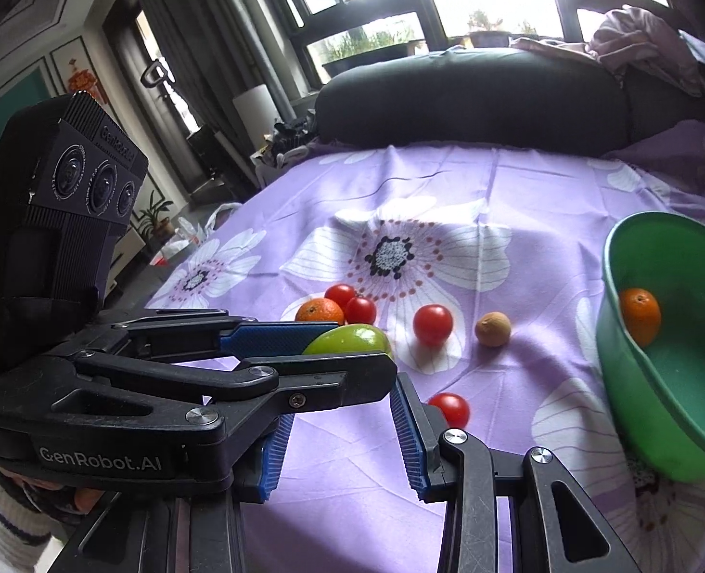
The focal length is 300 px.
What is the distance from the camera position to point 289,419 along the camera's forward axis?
0.302 feet

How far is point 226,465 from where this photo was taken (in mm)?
48

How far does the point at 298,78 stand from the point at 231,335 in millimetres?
1486

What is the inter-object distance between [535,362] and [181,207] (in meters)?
2.672

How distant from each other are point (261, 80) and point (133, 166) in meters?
1.358

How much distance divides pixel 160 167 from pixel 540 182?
2.597m

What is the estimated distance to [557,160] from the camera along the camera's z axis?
375mm

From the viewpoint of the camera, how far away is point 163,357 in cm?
10.9

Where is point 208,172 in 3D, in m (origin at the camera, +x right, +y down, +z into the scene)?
(-1.243, -1.014, 2.236)

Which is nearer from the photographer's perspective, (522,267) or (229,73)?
(522,267)

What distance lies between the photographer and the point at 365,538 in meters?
0.109

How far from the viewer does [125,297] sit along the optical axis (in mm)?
1577

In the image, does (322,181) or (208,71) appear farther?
(208,71)

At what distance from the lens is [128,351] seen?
0.090 m

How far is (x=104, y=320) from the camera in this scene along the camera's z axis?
3.84 inches

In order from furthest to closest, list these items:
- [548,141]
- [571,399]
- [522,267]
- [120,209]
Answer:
[548,141], [522,267], [571,399], [120,209]

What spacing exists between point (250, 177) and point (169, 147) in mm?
1317

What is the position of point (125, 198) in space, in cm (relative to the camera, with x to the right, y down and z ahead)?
(-10.3, -4.2, 10.2)

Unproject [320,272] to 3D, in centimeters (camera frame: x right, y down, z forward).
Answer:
(-3.4, -1.5, 31.2)

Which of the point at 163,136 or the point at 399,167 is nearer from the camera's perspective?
the point at 399,167

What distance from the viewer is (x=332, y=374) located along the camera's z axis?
8.8 centimetres

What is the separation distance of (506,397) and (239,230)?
487 mm

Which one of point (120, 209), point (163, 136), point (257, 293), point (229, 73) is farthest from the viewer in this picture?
point (163, 136)
